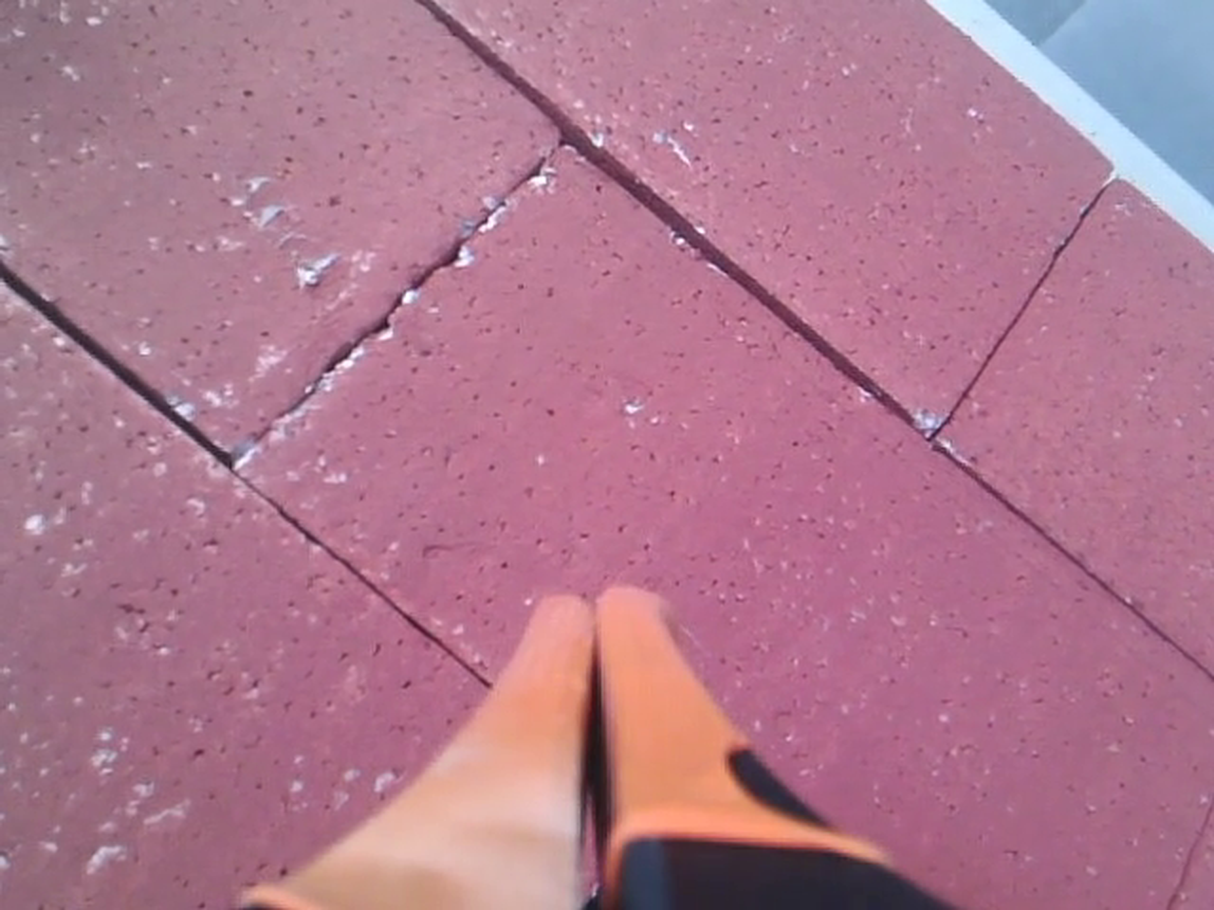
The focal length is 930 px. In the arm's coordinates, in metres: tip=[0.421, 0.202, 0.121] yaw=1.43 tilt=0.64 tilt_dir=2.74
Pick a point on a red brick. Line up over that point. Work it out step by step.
Red brick: at (583, 416)
Going straight down, the gripper lands at: (514, 662)
Offset right in the image ≈ 0.014 m
Offset up in the image ≈ 0.058 m
Image right, in the arm's axes = (cos(yaw), sin(yaw)) = (cos(1.43), sin(1.43)) = (0.140, 0.990)
Image up, in the arm's axes = (-sin(yaw), cos(yaw)) = (-0.990, 0.140)
Move = offset right · image right + offset up · image up = 0.014 · (0.140, 0.990) + 0.058 · (-0.990, 0.140) = (-0.055, 0.022) m
New position = tip + move = (0.421, 0.202) + (-0.055, 0.022) = (0.366, 0.224) m
Distance to move = √((-0.055)² + 0.022²) = 0.059 m
Lined up before the move (within 0.02 m)? 0.059 ≥ 0.02, so no
